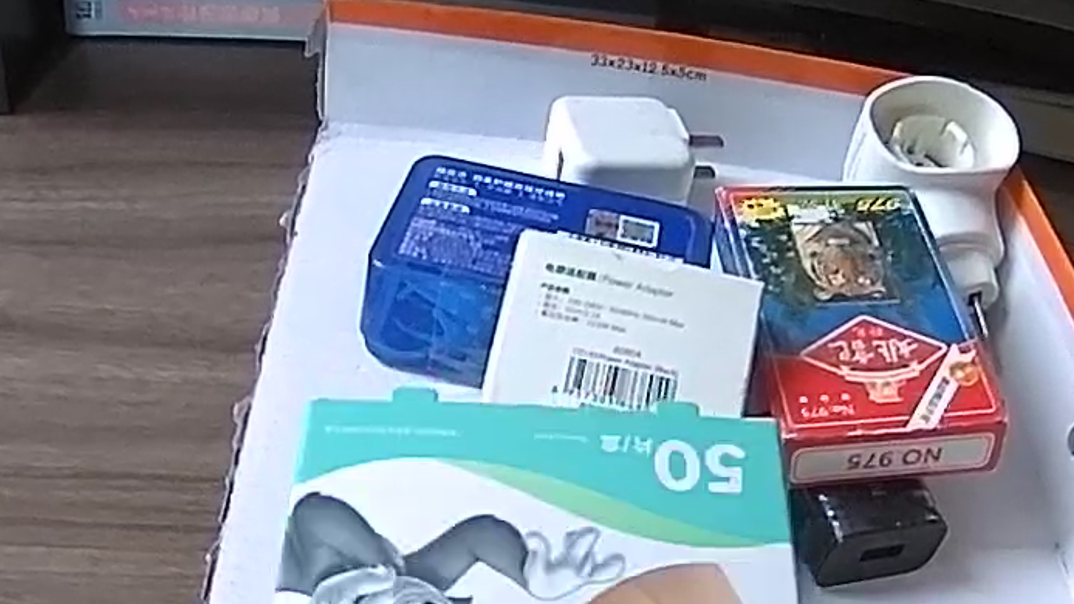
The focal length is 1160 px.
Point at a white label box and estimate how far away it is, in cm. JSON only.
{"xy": [636, 336], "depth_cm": 26.4}
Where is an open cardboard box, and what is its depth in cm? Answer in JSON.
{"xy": [1054, 259], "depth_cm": 32.2}
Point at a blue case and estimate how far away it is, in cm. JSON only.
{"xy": [451, 259], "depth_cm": 30.0}
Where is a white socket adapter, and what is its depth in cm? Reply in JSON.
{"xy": [938, 151], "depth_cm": 36.2}
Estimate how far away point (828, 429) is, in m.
0.266
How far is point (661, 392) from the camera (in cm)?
26.1
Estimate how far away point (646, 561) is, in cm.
14.7
